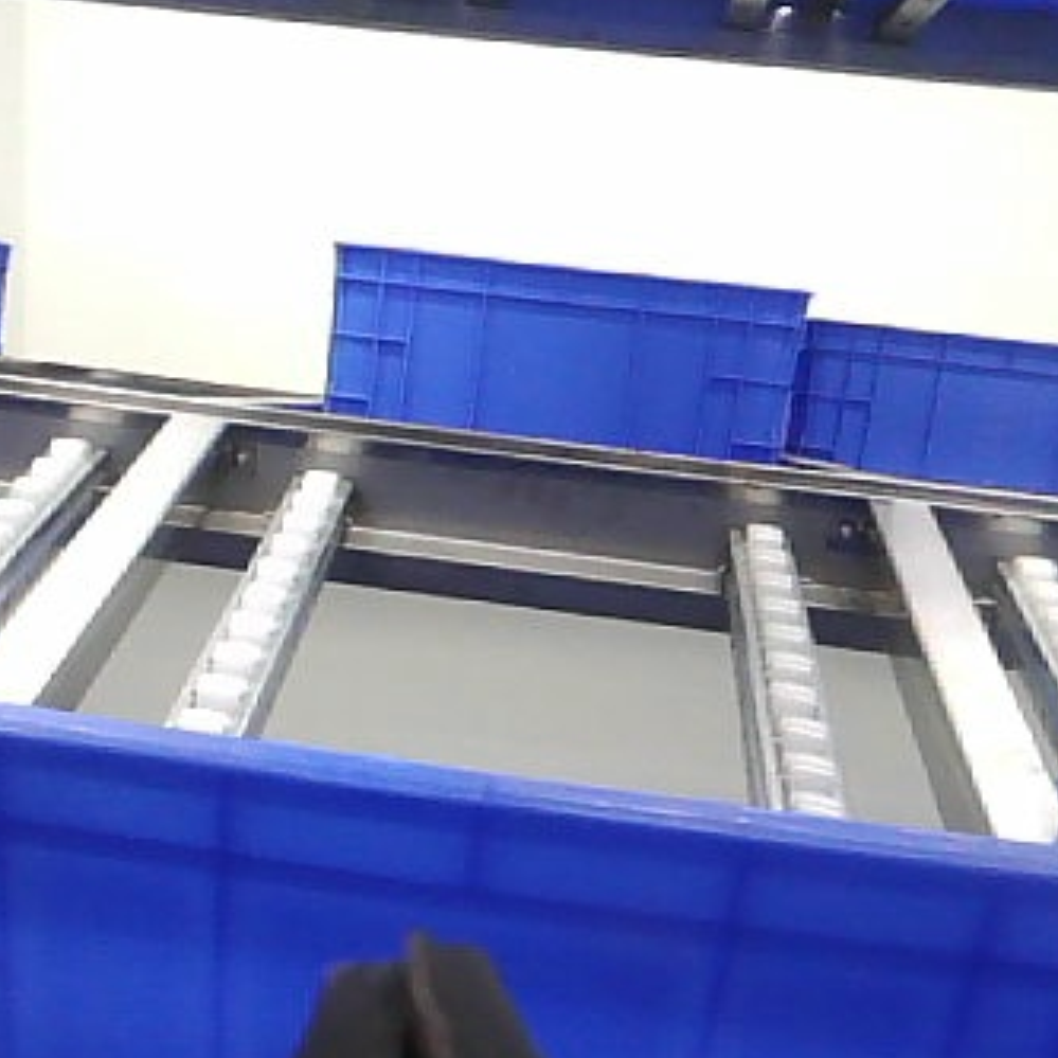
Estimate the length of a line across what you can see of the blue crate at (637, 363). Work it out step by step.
True size: about 37.8 cm
Edges: (333, 331), (788, 378)
Size in the image = sqrt((788 - 333)^2 + (378 - 331)^2) = 457 px
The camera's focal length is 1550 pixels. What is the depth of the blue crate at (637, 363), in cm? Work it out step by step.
Depth = focal length * true size / size in the image = 1550 * 37.8 / 457 = 128.2 cm
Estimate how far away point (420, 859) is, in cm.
40.8
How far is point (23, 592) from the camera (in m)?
0.88
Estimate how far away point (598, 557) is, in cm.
101.7
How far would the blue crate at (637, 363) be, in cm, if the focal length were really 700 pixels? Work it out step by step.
Depth = focal length * true size / size in the image = 700 * 37.8 / 457 = 57.9 cm
